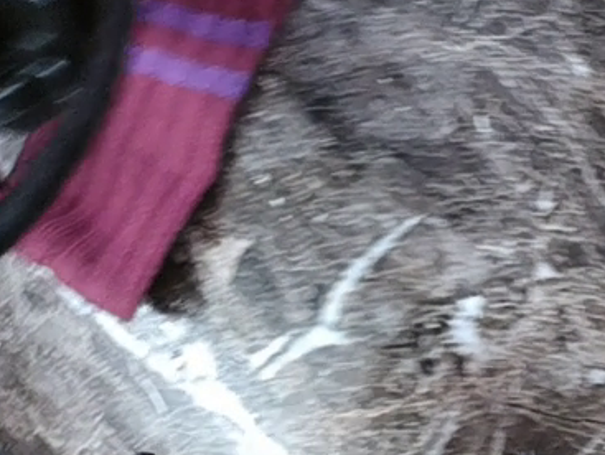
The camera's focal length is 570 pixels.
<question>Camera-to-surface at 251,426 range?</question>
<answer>Its depth is about 17.2 cm.</answer>
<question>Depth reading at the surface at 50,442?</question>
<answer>It's 18.7 cm away.</answer>
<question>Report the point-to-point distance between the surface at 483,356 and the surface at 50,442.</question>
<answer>Just about 15.8 cm.</answer>
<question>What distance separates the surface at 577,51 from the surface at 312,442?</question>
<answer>15.5 cm or so.</answer>
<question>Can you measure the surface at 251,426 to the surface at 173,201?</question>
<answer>7.7 cm</answer>
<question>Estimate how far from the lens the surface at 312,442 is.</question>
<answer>Its depth is about 16.6 cm.</answer>
